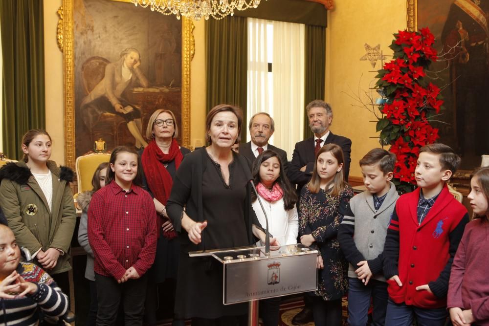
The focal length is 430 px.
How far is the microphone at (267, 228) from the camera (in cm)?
163.5
